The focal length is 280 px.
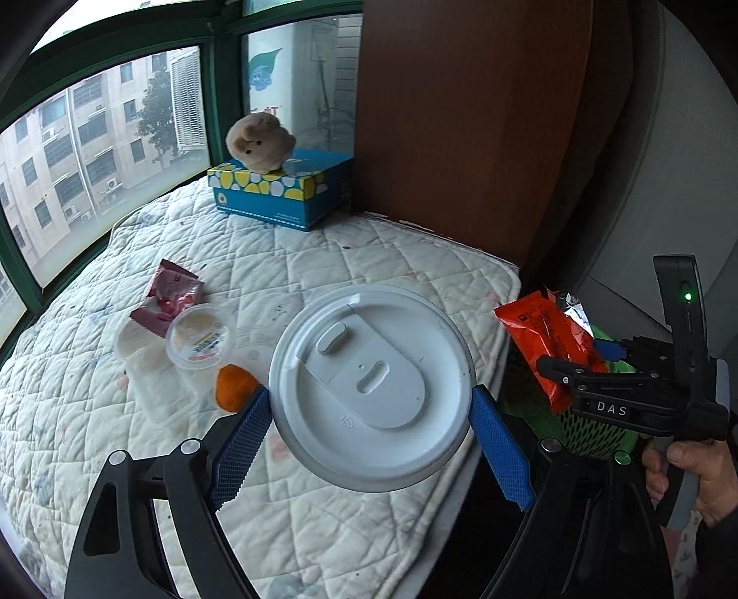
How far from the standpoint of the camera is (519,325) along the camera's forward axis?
22.3 cm

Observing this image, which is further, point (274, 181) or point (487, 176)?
point (274, 181)

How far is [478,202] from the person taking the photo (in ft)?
1.188

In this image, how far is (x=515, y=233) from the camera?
1.186ft

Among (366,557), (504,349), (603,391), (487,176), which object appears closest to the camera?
(603,391)

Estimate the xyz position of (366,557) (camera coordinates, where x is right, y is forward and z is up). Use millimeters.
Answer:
(-1, 149, -177)

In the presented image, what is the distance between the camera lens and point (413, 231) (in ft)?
1.398

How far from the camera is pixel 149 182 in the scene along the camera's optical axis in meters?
0.479

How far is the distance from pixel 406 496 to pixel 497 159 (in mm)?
390

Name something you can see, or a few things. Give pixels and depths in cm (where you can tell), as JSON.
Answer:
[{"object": "quilted mattress", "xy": [383, 249], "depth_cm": 39.0}, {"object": "maroon wrapper", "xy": [169, 295], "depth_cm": 27.5}, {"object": "plush toy", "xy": [261, 143], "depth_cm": 31.0}, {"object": "round white cup lid", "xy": [371, 385], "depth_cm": 10.9}, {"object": "clear lidded cup", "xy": [201, 339]}, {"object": "brown wooden panel", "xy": [461, 115], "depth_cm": 28.7}]

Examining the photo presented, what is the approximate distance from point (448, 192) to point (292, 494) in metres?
0.409

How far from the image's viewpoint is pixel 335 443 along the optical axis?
0.101 meters

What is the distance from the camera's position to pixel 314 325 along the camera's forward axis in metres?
0.113

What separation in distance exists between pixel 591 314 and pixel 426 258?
54.5 cm

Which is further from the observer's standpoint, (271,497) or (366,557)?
(271,497)

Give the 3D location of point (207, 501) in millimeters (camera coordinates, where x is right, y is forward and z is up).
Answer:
(-42, 53, -49)

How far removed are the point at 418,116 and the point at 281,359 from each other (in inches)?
14.44

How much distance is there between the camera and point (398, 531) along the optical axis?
164mm
